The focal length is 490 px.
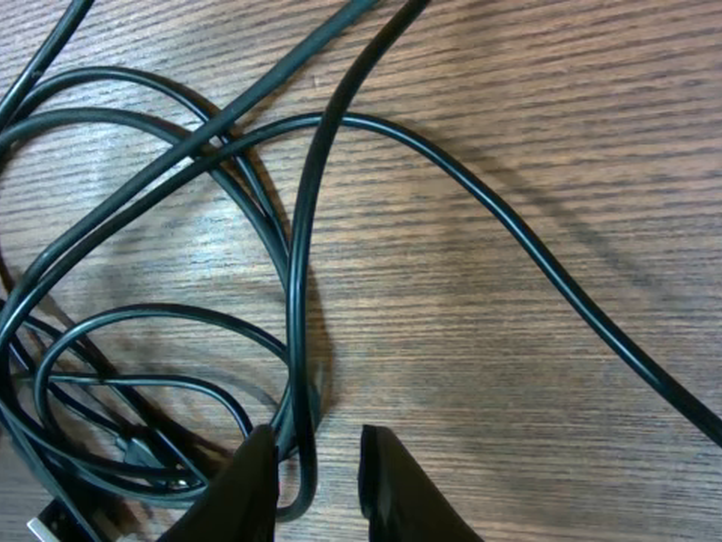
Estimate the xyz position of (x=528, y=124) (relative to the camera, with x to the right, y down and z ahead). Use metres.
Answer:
(0.038, -0.034, 0.115)

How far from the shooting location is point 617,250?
0.383 feet

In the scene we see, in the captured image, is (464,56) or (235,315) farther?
(235,315)

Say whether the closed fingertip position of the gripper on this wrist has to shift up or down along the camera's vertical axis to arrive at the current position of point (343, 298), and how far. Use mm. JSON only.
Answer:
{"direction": "up", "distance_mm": 27}

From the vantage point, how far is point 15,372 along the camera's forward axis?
160 mm

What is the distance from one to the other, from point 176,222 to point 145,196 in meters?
0.01

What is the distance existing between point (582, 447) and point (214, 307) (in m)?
0.11

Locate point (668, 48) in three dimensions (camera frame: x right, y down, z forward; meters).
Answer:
(0.065, -0.047, 0.107)

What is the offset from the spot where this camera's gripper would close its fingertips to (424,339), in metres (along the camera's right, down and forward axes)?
(0.024, -0.017, 0.036)

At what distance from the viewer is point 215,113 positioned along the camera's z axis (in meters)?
0.13

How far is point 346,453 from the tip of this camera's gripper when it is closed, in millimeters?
51

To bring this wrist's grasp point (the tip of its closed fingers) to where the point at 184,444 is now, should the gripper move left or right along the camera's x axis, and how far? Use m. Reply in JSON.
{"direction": "left", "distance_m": 0.049}

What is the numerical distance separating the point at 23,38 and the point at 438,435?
16.7 centimetres

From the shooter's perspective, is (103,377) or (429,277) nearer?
(429,277)

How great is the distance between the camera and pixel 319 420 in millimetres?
141

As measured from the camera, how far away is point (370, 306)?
0.431ft

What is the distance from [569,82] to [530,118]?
0.035 ft

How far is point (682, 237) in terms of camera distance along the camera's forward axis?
11.4 cm

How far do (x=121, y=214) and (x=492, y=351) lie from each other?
0.358 feet

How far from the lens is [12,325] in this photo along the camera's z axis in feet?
0.48

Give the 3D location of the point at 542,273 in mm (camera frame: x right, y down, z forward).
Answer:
(43, 1, 121)

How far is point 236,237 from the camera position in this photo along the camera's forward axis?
0.14 m

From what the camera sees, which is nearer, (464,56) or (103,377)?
(464,56)

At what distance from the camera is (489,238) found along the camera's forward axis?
0.12 m

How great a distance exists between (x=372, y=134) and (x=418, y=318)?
1.91 inches
